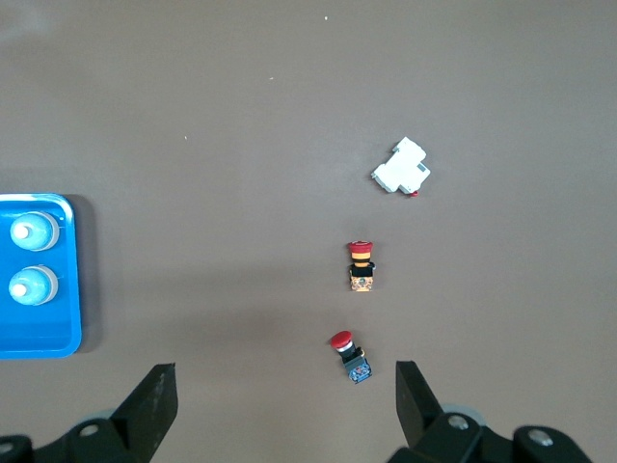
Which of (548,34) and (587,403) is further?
(587,403)

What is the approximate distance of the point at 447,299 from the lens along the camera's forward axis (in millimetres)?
616

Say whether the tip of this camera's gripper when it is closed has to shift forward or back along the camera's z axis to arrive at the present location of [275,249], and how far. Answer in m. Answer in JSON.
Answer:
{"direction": "forward", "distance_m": 0.448}

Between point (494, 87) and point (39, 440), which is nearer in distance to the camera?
point (494, 87)

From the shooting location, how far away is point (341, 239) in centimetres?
61.0

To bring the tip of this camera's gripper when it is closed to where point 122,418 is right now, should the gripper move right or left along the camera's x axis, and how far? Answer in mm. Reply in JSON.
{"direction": "left", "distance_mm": 47}

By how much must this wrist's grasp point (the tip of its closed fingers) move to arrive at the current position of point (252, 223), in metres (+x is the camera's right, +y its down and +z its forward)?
(-0.085, -0.076, 0.445)

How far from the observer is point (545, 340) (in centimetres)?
62.0

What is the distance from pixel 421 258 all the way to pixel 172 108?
0.472m

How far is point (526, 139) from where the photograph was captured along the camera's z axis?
59.8cm

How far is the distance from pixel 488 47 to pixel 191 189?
52.7cm

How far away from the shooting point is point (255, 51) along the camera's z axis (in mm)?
591

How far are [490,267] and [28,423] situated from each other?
824mm

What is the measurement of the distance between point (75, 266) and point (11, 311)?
15.5 centimetres

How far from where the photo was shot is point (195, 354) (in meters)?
0.624

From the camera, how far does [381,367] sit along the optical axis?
625 millimetres

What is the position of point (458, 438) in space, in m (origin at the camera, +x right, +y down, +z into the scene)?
(0.039, 0.054, 0.097)

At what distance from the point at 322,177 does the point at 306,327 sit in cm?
24.9

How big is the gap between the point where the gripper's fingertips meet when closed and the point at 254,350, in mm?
487

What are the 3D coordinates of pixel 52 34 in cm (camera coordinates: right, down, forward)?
(-41.2, -31.7, 59.0)

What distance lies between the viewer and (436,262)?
24.10 inches

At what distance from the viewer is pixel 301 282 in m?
0.615

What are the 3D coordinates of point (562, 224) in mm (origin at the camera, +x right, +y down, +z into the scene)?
(413, -14, 607)

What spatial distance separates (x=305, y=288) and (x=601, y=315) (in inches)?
19.52
